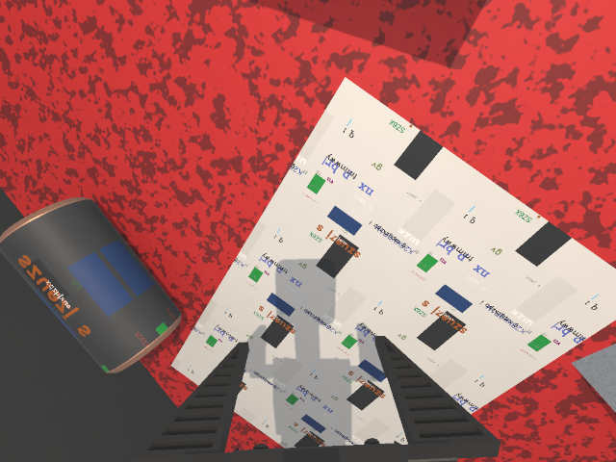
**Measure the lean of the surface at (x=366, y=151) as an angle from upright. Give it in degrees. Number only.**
90

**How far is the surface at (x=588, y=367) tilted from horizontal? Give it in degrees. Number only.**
14

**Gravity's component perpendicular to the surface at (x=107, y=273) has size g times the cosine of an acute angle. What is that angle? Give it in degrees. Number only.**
70

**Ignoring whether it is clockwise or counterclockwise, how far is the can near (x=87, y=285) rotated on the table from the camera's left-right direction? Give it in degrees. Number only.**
55

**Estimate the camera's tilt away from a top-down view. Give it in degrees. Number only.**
27

